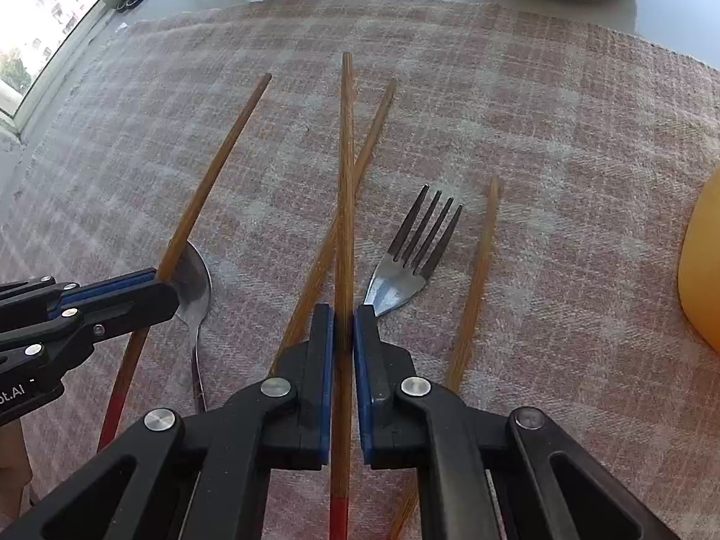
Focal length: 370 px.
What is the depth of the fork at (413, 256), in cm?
17.4
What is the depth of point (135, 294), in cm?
13.4
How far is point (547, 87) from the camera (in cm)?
17.5
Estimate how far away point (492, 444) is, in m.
0.063
